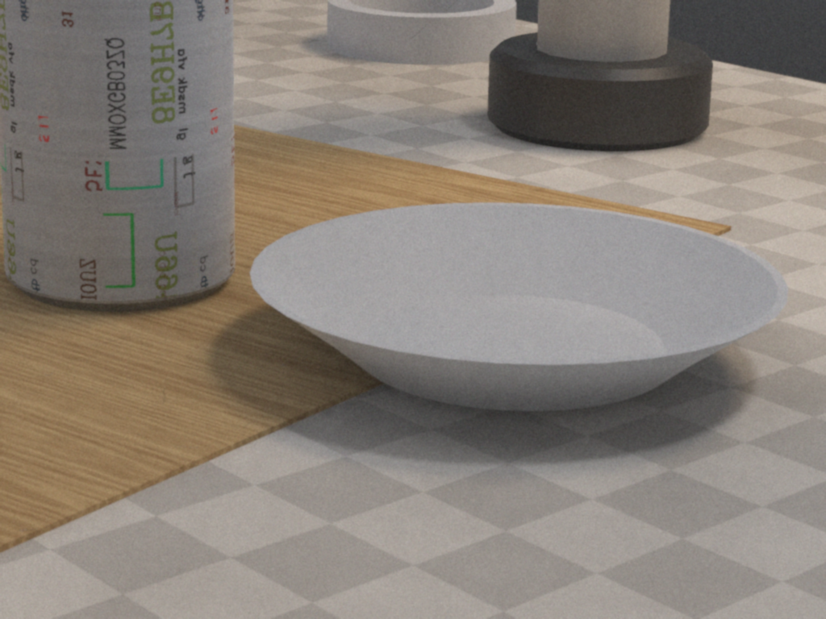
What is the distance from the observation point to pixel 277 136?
2.784 ft

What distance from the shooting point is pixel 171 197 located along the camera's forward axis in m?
0.614

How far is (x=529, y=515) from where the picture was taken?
489 millimetres

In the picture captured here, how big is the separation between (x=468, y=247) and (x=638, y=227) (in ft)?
0.180

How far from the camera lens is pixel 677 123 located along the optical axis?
2.775ft

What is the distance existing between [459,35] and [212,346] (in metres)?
0.446

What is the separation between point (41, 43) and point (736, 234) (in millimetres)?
268

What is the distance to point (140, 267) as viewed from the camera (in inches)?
24.27

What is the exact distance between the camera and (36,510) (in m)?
0.481

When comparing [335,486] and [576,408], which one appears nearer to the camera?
[335,486]

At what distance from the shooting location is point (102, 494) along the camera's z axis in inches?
19.32

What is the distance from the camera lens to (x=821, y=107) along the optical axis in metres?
0.933

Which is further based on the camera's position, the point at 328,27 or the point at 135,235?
the point at 328,27

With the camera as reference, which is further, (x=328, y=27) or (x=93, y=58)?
(x=328, y=27)

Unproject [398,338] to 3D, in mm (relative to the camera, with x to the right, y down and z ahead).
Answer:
(-4, 9, 593)

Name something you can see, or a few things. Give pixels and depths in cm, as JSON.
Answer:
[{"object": "plate", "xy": [518, 300], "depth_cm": 63.0}]

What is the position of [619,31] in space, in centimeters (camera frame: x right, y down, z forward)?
(8.7, -11.7, 84.4)

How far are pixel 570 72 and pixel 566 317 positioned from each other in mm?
242
